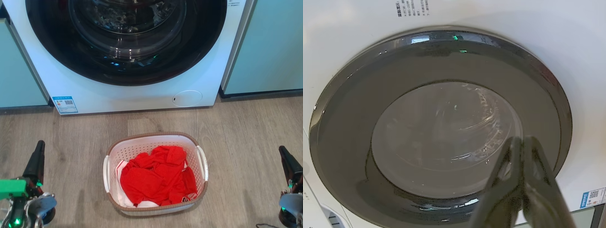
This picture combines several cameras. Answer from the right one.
[request] Depth of the white washing machine seen at <348, 32> from the viewer? Answer in millimetres.
[reply] Its depth is about 452 mm.
[request] Depth of the point at <573, 141> from the viewer? Answer in millimetres.
[reply] Its depth is about 592 mm.
[request] Depth of the point at <303, 137> from the viewer? Answer in millimetres.
[reply] Its depth is about 542 mm.
[request] Depth of the point at <542, 7> from the viewer? Answer in millimetres.
[reply] Its depth is about 438 mm.
[request] Depth of the point at <395, 177> from the viewer? Answer in millimetres.
[reply] Its depth is about 617 mm.
[request] Depth of the point at <582, 0> from the viewer? Answer in millimetres.
[reply] Its depth is about 433 mm.
